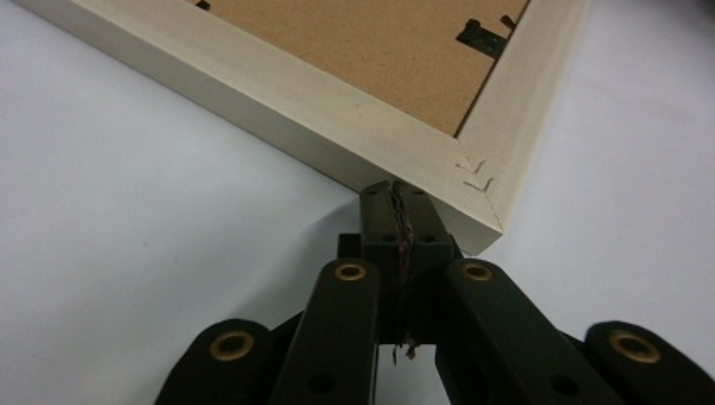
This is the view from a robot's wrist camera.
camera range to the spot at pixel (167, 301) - 13 centimetres
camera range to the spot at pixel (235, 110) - 16 centimetres
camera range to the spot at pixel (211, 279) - 13 centimetres
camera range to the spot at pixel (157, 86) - 17 centimetres
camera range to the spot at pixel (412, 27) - 21 centimetres
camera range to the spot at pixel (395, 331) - 8 centimetres
